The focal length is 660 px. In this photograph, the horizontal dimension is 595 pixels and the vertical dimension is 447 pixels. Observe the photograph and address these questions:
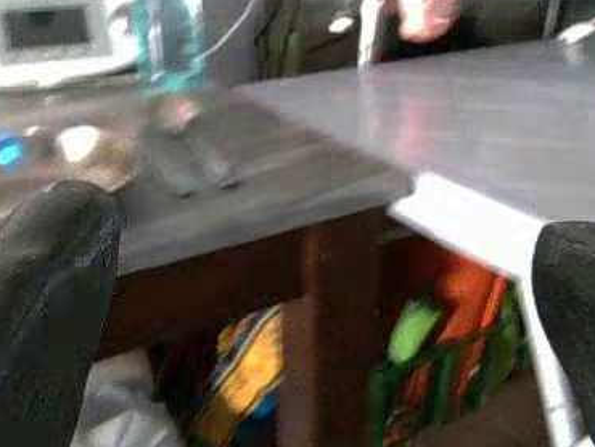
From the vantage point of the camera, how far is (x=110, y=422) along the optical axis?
0.85 metres

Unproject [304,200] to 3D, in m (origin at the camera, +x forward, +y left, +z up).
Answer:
(0.441, -0.005, 0.017)

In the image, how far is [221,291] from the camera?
0.45 metres

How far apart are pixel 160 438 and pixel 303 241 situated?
478 millimetres

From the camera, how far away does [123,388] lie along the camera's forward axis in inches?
35.82

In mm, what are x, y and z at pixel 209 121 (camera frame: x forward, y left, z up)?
(604, 82, 96)

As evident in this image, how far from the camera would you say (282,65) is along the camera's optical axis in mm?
1036

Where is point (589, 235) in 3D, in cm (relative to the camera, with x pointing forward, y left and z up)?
(9.2, -4.1, -0.2)

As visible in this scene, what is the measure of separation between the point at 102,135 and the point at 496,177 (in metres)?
0.28

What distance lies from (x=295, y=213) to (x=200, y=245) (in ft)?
0.22

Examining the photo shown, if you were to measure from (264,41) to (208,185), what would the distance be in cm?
66.2

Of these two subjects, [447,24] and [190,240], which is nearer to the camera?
[190,240]

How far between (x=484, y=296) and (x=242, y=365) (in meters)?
0.42

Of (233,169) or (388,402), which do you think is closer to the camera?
(233,169)

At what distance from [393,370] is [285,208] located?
650mm

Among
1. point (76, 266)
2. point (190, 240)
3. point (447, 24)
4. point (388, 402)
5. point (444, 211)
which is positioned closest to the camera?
point (76, 266)

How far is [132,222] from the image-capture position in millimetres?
409

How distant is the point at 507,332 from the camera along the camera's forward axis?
1.13m

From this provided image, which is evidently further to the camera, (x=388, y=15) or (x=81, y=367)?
(x=388, y=15)

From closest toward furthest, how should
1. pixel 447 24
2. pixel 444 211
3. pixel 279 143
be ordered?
pixel 444 211 < pixel 279 143 < pixel 447 24

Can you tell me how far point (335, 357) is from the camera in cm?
53.7

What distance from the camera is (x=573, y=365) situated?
9.3cm

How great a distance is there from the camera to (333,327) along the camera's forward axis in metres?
0.52
